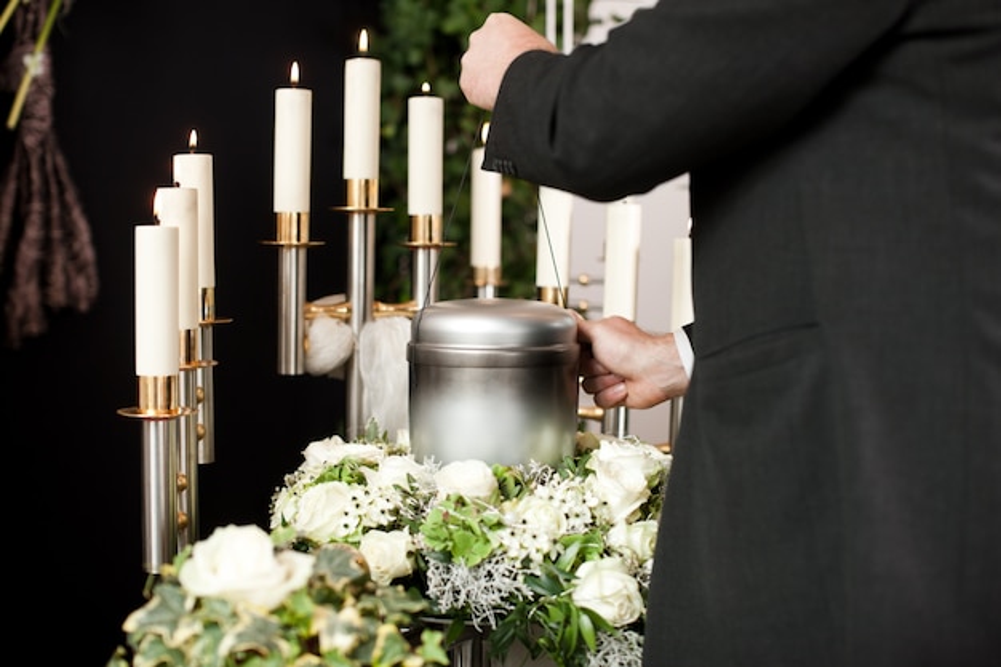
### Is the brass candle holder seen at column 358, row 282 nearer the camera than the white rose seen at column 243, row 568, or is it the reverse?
That would be the white rose.

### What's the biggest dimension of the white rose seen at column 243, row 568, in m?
I'd put the white rose seen at column 243, row 568 at 0.106 m.

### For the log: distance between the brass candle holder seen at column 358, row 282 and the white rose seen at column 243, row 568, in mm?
About 829 mm.

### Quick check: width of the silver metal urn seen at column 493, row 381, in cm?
Somewhere near 17.5 cm.

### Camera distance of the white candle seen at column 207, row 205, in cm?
Maybe 214.7 cm.

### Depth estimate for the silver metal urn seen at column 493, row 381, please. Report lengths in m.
1.967 m or so.

